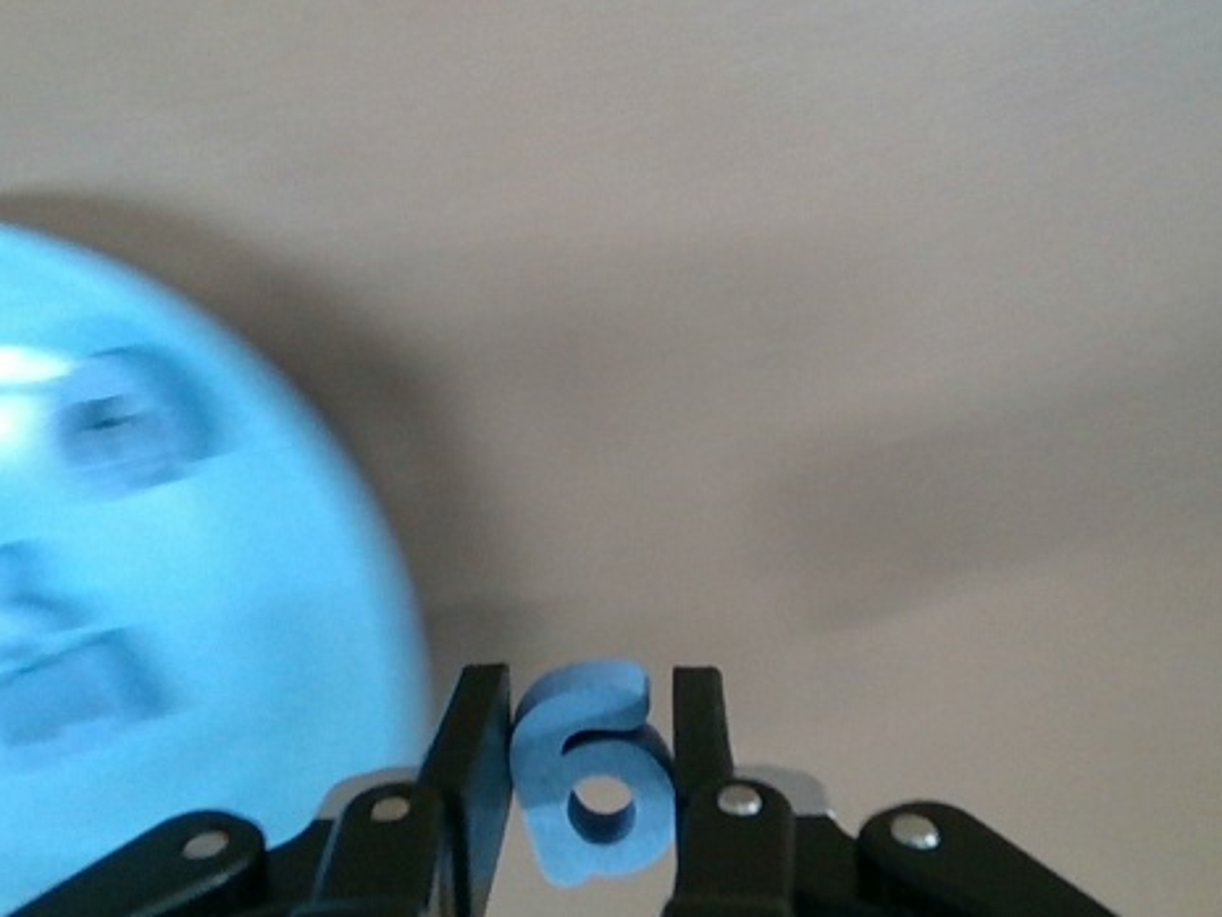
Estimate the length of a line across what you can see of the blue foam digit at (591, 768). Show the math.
True size ~ 3.0 cm
Edges: (563, 667), (620, 872)
Apparent size = sqrt((620 - 563)**2 + (872 - 667)**2) = 213 px
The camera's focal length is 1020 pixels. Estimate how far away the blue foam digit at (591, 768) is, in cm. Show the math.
Distance = focal length * true size / apparent size = 1020 * 3.0 / 213 = 14.4 cm
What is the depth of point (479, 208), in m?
0.213
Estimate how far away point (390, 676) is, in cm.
21.0
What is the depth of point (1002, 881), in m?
0.099
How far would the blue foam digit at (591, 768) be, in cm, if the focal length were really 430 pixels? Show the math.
Distance = focal length * true size / apparent size = 430 * 3.0 / 213 = 6.1 cm
